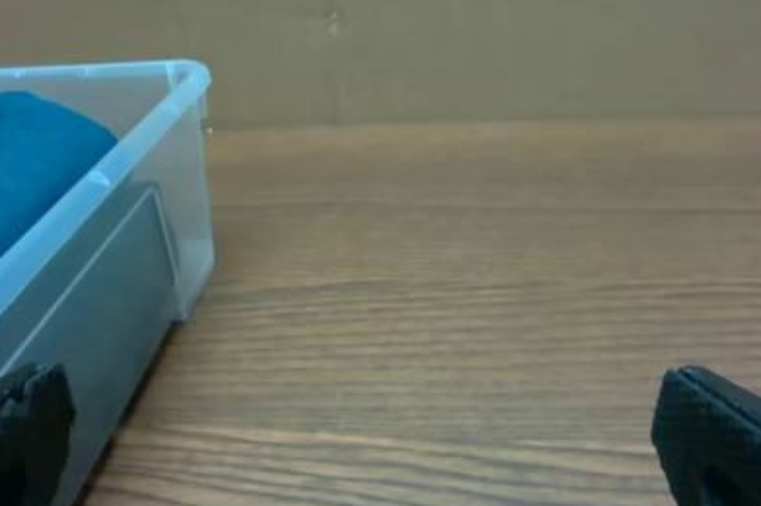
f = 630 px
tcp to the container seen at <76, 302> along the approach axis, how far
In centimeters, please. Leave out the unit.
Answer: 14.7
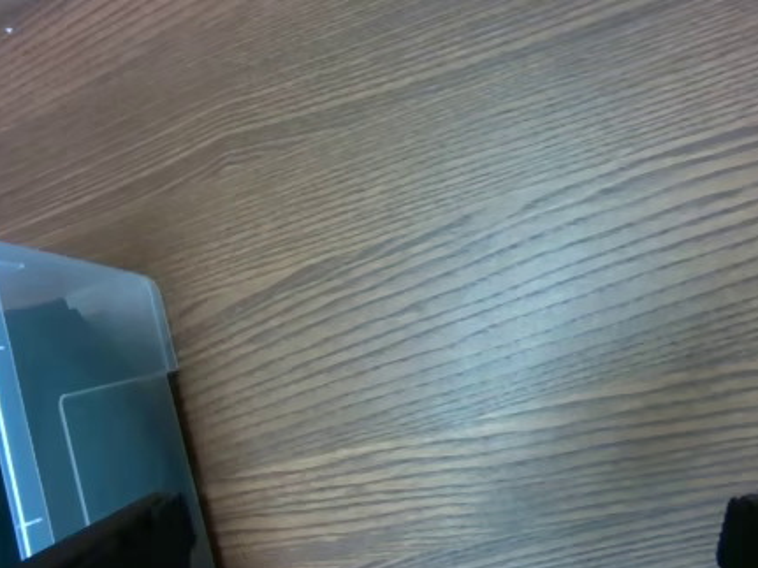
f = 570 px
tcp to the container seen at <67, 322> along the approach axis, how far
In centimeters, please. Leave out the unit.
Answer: 20.4
